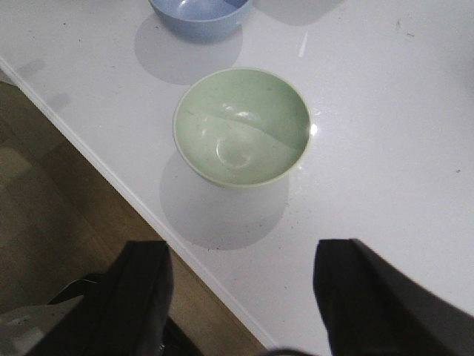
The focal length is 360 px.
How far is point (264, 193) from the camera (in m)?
0.384
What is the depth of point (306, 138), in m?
0.341
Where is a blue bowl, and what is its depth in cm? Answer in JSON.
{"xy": [204, 21], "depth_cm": 40.7}
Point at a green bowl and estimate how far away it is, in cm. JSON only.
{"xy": [241, 129], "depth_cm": 39.5}
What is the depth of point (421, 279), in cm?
35.1
